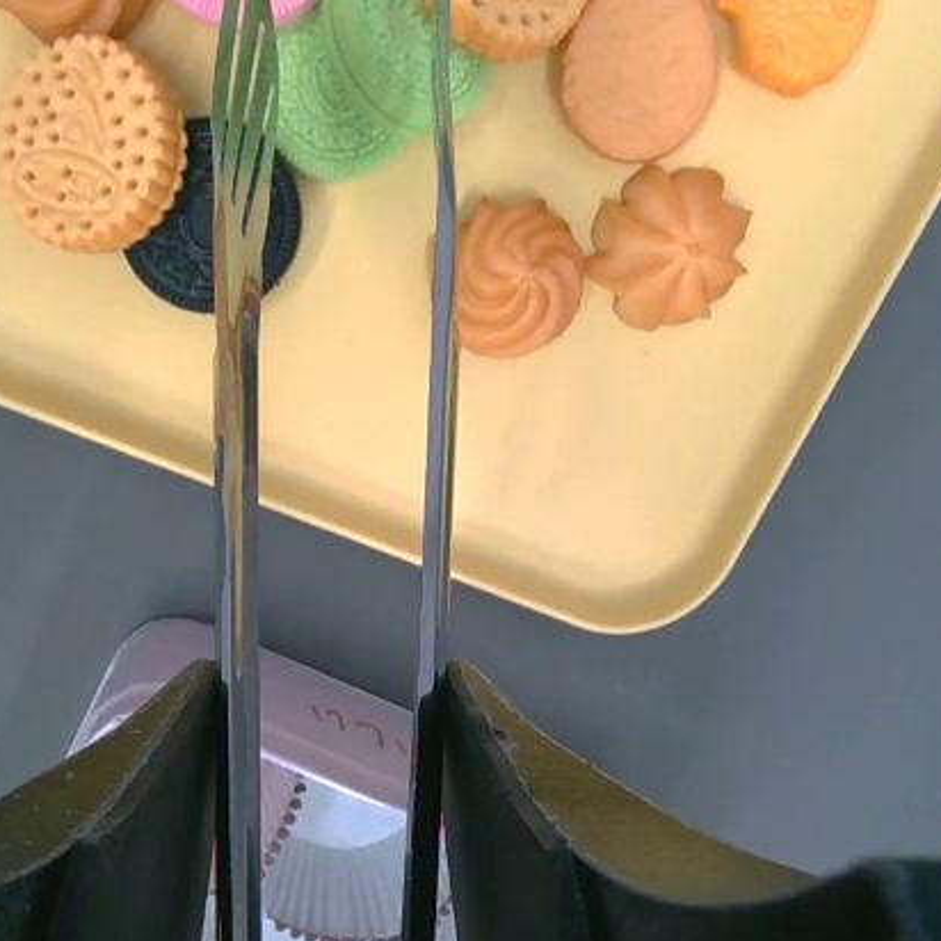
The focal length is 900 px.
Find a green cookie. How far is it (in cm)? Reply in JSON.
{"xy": [334, 138], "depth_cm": 22.1}
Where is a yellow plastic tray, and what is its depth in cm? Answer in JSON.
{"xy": [622, 455], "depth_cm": 26.3}
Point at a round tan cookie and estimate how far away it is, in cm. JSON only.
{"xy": [90, 131], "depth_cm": 20.5}
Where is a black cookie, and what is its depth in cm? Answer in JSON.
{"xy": [172, 261], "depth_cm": 22.2}
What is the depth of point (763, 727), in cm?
29.8
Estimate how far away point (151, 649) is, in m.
0.248
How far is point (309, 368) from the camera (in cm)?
24.6
